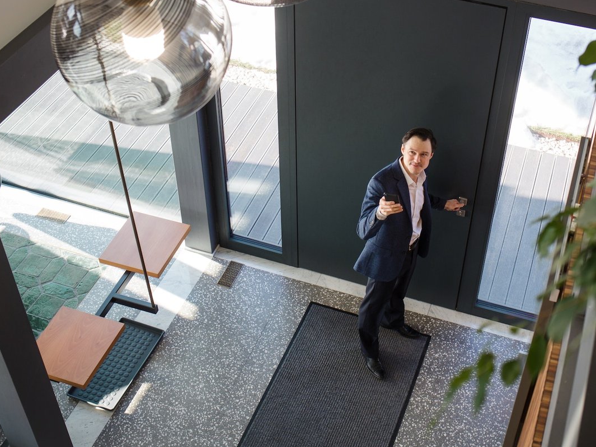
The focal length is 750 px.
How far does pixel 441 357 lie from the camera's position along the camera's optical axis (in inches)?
185

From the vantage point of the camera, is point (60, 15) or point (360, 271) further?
point (360, 271)

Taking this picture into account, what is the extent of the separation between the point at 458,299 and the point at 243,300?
1418 millimetres

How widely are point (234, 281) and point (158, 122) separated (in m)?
3.94

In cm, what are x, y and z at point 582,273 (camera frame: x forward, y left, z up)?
(66, -25, -4)

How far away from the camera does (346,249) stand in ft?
16.5

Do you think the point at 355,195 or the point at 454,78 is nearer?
the point at 454,78

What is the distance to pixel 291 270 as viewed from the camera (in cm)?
528

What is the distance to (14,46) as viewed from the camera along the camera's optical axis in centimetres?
288

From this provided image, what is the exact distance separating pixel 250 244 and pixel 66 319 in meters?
1.47

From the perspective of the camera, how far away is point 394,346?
4.78 meters

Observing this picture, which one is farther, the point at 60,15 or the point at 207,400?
the point at 207,400

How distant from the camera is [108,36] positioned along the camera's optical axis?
1.19 meters

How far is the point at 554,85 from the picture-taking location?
12.7 feet

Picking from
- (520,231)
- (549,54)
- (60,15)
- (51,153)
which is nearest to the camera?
(60,15)

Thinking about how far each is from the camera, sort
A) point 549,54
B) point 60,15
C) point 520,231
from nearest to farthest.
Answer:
1. point 60,15
2. point 549,54
3. point 520,231

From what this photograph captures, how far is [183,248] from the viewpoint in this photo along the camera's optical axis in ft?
17.9

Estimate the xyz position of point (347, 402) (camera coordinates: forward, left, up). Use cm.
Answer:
(448, -29, -106)

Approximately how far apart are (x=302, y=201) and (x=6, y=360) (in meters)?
2.15

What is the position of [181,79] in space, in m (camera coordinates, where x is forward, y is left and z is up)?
(1.23, 0.19, 0.23)

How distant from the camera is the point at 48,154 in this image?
18.7 ft

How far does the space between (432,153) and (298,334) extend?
1536 mm

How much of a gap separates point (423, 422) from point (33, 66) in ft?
9.31
